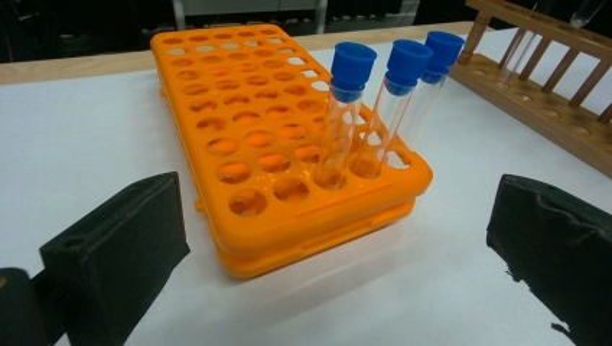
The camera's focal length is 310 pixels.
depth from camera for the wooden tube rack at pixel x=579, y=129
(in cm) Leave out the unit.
29.6

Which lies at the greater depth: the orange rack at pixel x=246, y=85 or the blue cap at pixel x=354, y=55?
orange rack

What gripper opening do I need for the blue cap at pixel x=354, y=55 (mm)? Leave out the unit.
15

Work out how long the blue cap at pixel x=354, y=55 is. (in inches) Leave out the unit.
0.9

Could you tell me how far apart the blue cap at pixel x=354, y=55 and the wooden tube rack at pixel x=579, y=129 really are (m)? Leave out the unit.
0.300

